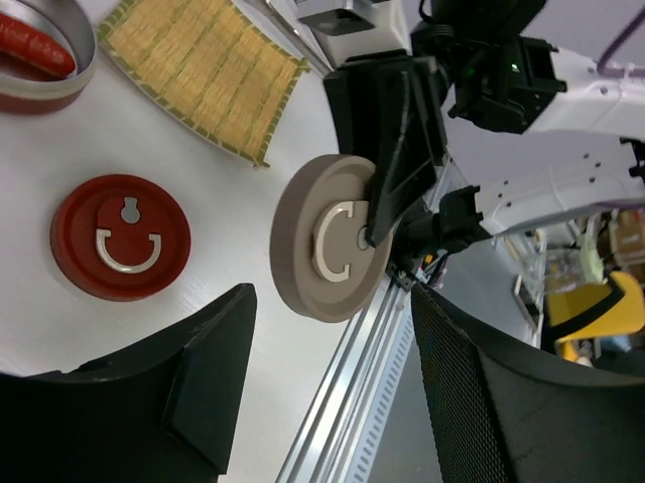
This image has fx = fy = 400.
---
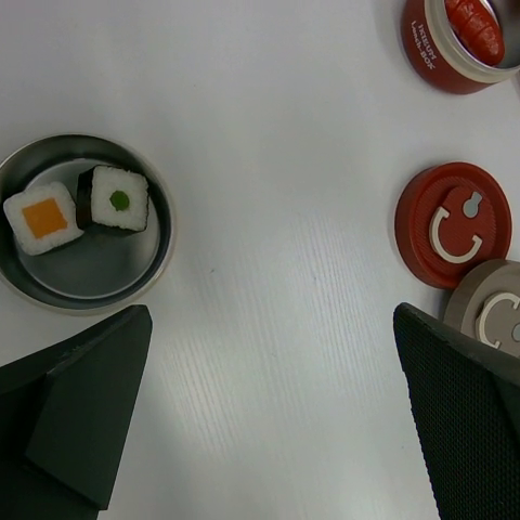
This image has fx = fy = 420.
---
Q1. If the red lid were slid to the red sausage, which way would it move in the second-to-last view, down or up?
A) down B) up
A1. B)

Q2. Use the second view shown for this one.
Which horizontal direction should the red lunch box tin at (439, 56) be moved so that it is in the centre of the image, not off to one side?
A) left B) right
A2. A)

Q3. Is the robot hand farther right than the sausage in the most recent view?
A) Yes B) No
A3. B)

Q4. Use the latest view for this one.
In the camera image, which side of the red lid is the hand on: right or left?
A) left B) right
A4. A)

